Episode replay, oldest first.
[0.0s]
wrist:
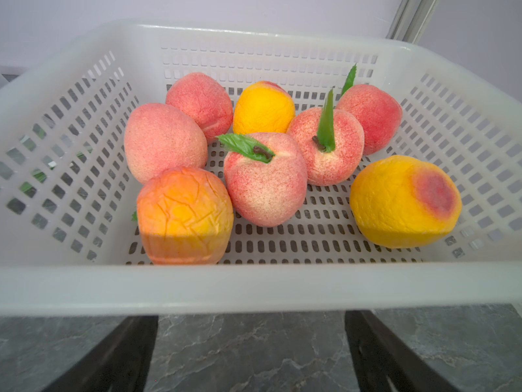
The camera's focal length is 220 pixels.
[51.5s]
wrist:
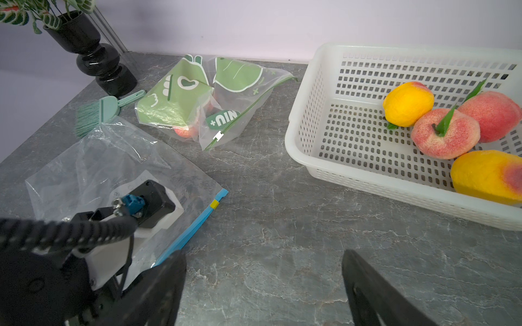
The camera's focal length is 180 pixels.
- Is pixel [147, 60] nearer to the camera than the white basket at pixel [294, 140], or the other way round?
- Looks like the white basket at pixel [294, 140].
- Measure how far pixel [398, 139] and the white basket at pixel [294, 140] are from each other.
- Just about 22.7 centimetres.
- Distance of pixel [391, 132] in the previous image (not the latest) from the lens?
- That's 23.2 centimetres.
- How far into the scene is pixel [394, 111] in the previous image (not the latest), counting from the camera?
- Somewhere near 22.9 centimetres.
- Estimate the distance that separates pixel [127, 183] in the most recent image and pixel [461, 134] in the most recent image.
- Roughly 58.4 centimetres in a straight line.
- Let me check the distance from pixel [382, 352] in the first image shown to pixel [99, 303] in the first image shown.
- Looks like 8.9 centimetres.
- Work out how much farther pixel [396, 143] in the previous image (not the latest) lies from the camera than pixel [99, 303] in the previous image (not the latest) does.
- 20.1 centimetres farther.
